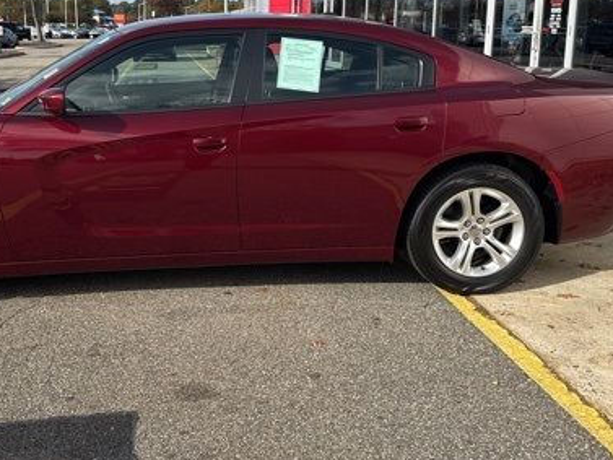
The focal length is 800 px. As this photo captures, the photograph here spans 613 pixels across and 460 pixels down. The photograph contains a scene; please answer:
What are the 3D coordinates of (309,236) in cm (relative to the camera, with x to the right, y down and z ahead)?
(1, 3, 446)

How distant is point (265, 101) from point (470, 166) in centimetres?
120

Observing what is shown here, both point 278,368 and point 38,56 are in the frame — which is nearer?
point 278,368

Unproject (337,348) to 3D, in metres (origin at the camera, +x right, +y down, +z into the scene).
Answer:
(0.14, 0.57, 3.91)

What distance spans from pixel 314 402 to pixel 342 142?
151cm

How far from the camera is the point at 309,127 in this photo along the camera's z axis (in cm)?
428

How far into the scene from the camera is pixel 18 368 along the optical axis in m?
3.60

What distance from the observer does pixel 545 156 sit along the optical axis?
15.0ft

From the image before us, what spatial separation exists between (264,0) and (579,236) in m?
38.2

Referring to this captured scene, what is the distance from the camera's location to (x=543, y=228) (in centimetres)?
471

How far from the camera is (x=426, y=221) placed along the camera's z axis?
14.9 feet

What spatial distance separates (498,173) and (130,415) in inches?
96.2

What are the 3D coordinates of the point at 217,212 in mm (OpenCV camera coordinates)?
(-479, -96, 4268)

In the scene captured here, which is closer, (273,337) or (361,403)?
(361,403)

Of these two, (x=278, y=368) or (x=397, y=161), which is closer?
(x=278, y=368)

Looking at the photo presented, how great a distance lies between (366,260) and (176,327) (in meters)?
1.25

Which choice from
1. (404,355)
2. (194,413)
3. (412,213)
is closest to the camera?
(194,413)

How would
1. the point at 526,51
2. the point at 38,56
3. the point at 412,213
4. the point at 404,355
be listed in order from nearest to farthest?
the point at 404,355 → the point at 412,213 → the point at 526,51 → the point at 38,56

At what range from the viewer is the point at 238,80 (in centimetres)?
429

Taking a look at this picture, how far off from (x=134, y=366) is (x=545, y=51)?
9.32m

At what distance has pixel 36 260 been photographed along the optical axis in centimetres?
419

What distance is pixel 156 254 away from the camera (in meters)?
4.29

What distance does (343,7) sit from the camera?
23288 millimetres
